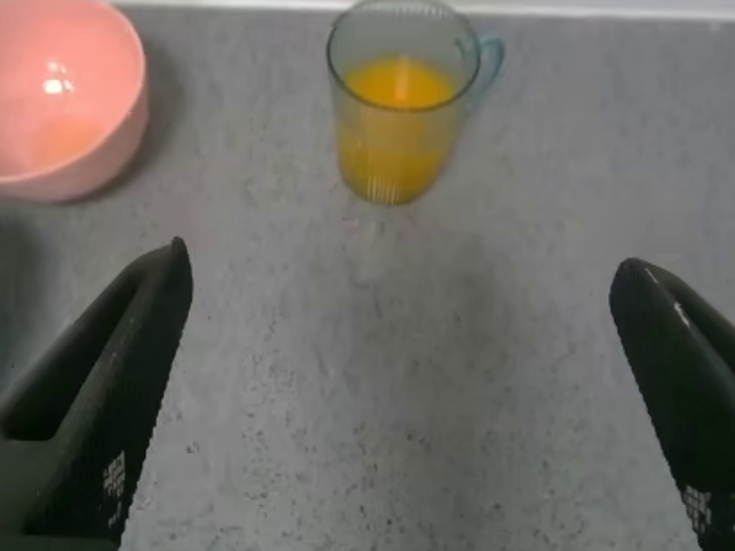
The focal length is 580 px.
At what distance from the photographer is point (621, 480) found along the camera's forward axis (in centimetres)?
33.5

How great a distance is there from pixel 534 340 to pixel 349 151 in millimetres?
166

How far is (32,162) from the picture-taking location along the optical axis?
392 millimetres

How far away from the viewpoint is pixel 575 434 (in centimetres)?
34.5

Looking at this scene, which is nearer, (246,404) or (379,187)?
(246,404)

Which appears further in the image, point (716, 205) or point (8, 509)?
point (716, 205)

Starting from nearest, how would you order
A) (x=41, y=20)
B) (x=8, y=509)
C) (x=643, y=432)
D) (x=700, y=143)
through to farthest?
1. (x=8, y=509)
2. (x=643, y=432)
3. (x=41, y=20)
4. (x=700, y=143)

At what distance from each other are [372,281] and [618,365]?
0.163 m

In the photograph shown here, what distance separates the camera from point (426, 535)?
0.318 m

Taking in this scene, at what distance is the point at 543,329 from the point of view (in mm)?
371

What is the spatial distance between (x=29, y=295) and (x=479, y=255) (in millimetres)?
296

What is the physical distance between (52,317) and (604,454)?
1.150 feet

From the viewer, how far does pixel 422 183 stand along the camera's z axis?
0.386 meters

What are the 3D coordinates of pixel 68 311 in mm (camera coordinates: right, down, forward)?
(-191, 23, 363)

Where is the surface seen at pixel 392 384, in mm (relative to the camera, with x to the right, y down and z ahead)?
(15, 67, 353)

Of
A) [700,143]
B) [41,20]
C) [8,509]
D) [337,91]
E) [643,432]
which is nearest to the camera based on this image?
[8,509]

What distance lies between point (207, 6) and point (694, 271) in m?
0.419

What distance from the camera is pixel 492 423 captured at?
345 mm

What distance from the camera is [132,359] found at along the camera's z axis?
0.089 meters

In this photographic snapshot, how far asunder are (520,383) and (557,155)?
17.4cm

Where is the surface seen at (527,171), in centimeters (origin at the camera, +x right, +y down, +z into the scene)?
(11.4, -7.4, 41.9)

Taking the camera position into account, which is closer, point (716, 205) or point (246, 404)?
point (246, 404)

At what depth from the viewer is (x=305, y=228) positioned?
0.393 metres
